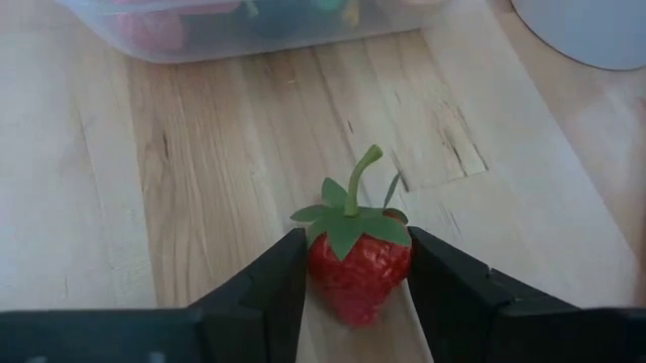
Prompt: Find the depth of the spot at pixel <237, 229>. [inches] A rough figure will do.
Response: 4 in or so.

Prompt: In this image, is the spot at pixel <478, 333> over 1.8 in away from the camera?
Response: Yep.

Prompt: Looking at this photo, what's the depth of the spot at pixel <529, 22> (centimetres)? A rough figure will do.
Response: 17 cm.

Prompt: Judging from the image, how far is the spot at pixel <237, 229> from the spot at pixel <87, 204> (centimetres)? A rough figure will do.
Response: Roughly 5 cm in a straight line.

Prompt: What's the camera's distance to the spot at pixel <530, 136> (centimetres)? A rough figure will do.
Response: Roughly 14 cm.

